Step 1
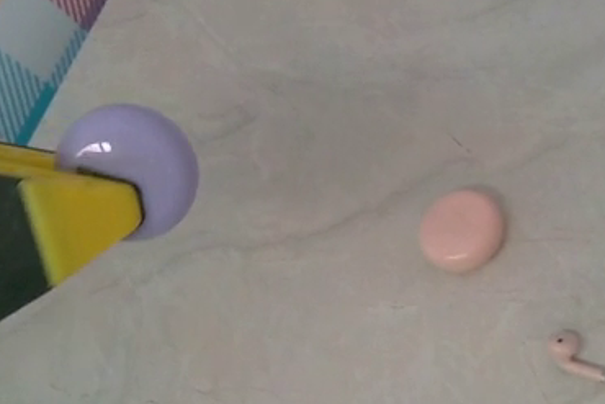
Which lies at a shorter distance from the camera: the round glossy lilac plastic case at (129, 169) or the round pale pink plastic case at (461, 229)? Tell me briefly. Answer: It looks like the round glossy lilac plastic case is nearer.
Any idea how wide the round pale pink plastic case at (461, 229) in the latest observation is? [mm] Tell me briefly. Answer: My estimate is 48 millimetres.
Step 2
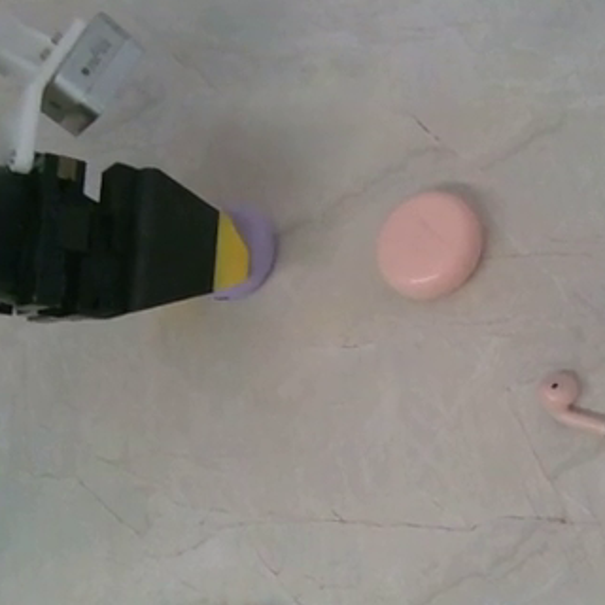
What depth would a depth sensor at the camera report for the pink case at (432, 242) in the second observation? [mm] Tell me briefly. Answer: The camera is 322 millimetres from the pink case at (432, 242) in the second observation.
